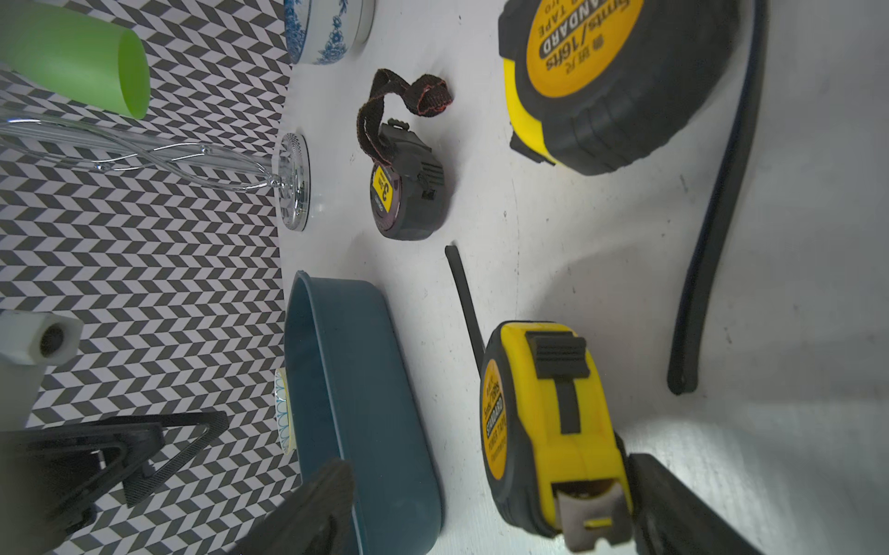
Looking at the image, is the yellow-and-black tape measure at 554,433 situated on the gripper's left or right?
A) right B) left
A)
